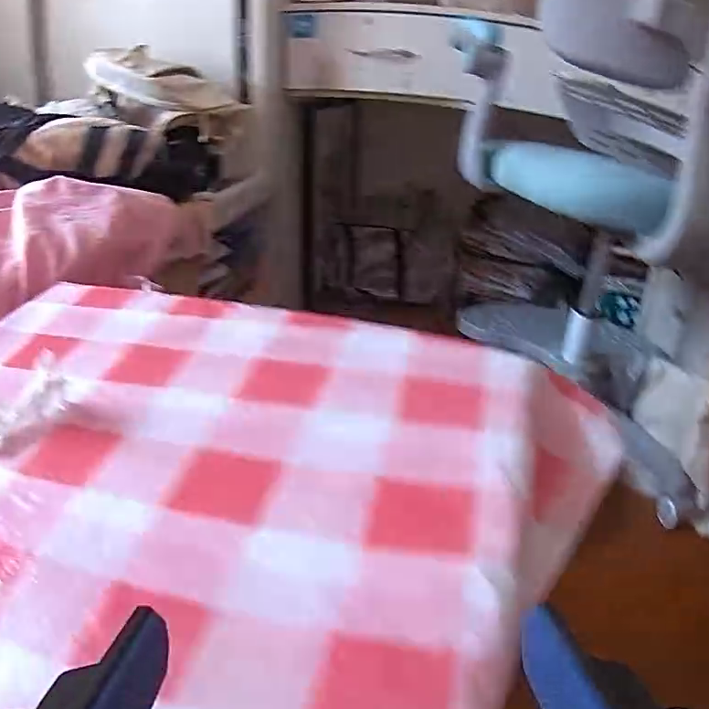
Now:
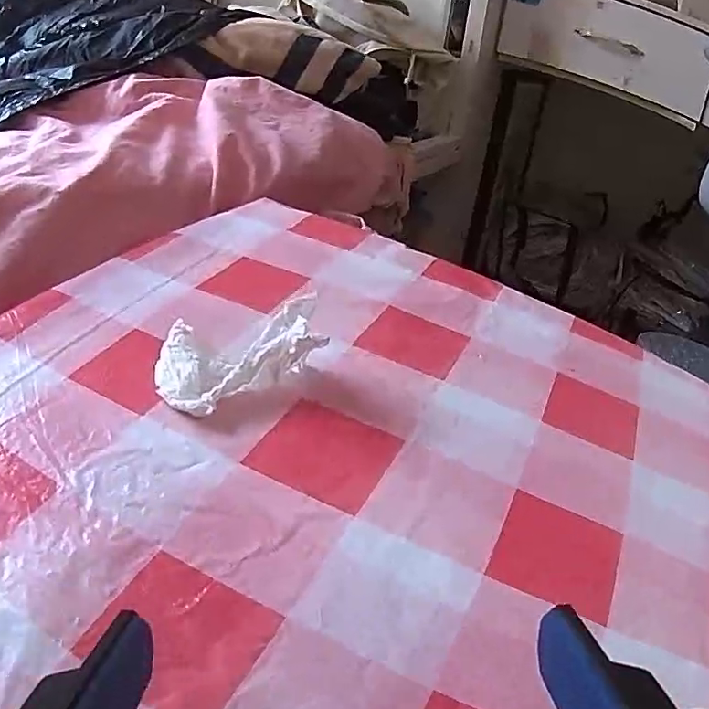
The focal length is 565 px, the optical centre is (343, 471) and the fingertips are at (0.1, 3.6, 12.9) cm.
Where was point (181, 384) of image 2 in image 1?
out of view
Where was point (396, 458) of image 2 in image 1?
[120, 448]
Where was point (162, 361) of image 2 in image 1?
out of view
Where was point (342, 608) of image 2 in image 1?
[107, 557]
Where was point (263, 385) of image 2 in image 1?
[33, 420]
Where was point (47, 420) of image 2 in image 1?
out of view
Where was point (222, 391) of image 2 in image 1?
[8, 431]
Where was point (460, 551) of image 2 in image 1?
[170, 501]
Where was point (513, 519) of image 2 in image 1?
[205, 471]
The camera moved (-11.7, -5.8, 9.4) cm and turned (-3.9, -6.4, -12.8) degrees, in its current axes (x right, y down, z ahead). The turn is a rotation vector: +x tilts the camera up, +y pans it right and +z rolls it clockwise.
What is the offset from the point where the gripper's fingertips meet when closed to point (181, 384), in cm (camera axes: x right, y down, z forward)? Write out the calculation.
Match in image 1: out of view, so can't triangulate
Estimated depth ~ 25.1 cm
Right of the camera ~ -7.5 cm
Down from the camera ~ -4.0 cm
Offset = (right, down, depth) - fingertips = (-7.5, -4.0, 25.1) - (0.1, 3.6, 12.9) = (-7.6, -7.6, 12.2) cm
If I closed now, would that point be between the fingertips? no
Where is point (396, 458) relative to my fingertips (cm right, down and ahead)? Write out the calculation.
Match in image 1: (120, 448)
Lens distortion: too large to triangulate
Estimated depth ~ 25.0 cm
Right of the camera = (x - centre x) * depth / focal length = (396 - 343) * 25.0 / 565 = 2.3 cm
Down from the camera = (y - centre y) * depth / focal length = (458 - 471) * 25.0 / 565 = -0.6 cm
Offset = (right, down, depth) - fingertips = (2.3, -0.6, 25.0) - (0.1, 3.6, 12.9) = (2.2, -4.2, 12.1) cm
If I closed now, would that point be between the fingertips? no
